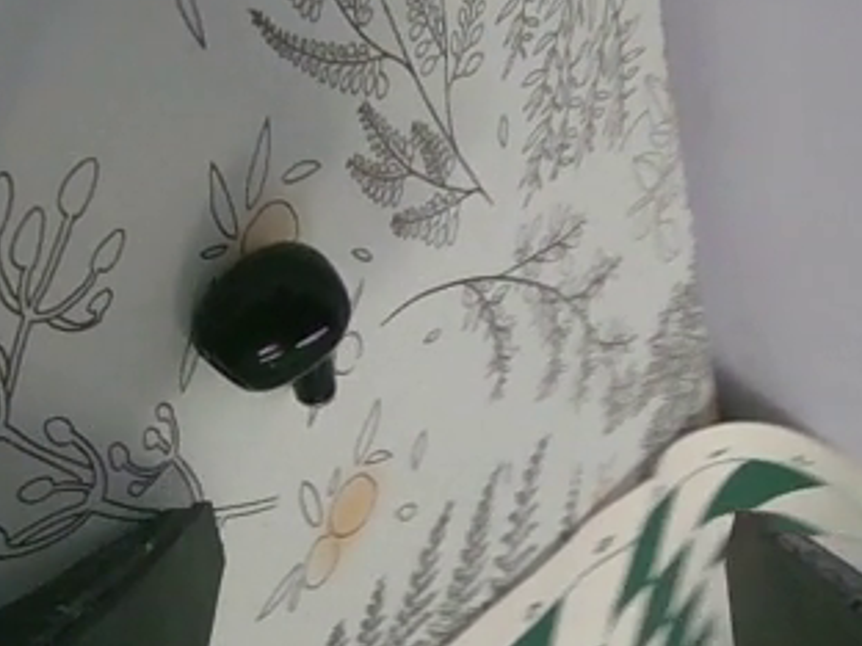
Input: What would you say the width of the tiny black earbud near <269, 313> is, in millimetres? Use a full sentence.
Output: For the tiny black earbud near <269, 313>, the width is 17 mm.
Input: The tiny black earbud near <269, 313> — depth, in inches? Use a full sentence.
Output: The tiny black earbud near <269, 313> lies at roughly 5.3 in from the camera.
